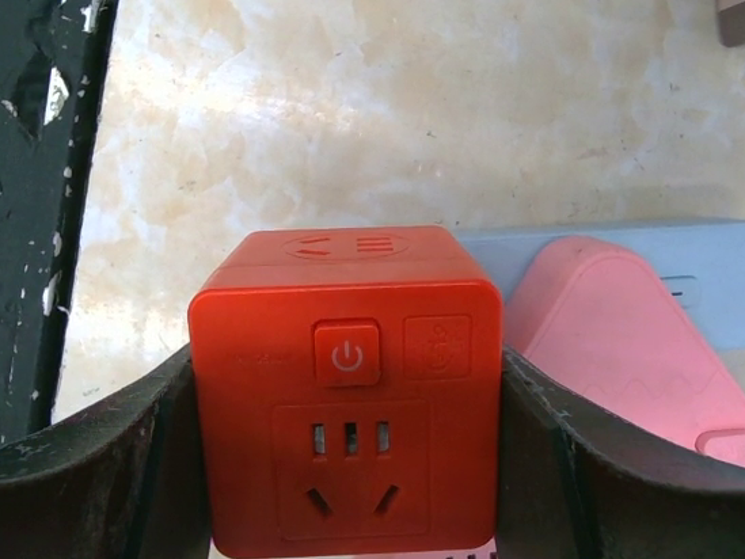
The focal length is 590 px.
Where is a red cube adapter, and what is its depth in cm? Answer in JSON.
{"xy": [345, 318], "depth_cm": 10.7}
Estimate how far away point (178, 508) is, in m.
0.105
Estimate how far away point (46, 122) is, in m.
0.187
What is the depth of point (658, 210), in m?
0.219
